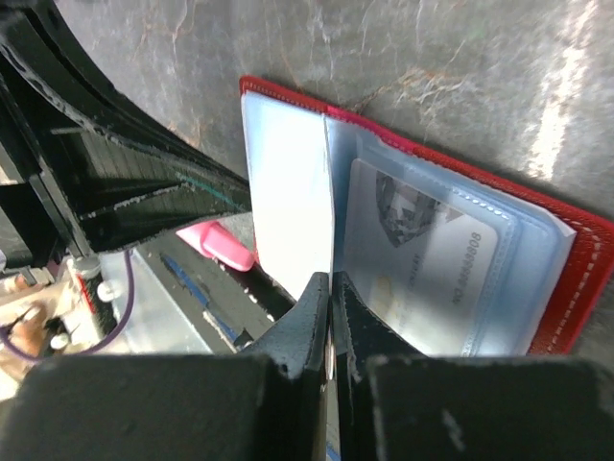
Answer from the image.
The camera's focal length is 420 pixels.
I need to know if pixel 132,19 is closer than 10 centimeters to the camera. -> no
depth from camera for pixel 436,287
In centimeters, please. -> I'd estimate 12.1 centimeters.
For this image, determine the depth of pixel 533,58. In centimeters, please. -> 9.1 centimeters or so.
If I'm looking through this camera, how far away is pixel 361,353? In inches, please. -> Roughly 3.0 inches from the viewpoint.
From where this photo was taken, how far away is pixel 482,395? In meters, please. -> Depth: 0.031 meters.
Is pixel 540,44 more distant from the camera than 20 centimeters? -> no
